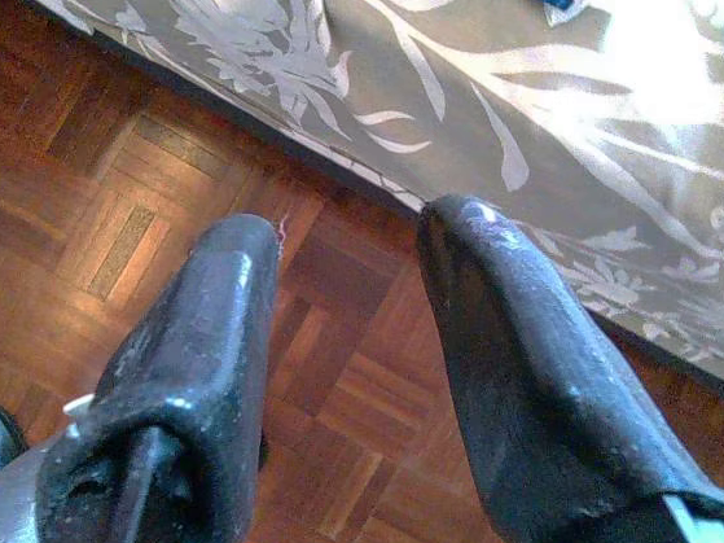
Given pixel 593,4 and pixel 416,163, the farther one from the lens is pixel 416,163.
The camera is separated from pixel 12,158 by 64.0 centimeters.
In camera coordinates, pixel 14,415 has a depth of 64.8 centimeters.
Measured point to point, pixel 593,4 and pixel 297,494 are 66.2 centimeters apart.
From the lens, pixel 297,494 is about 70.8 centimeters away.
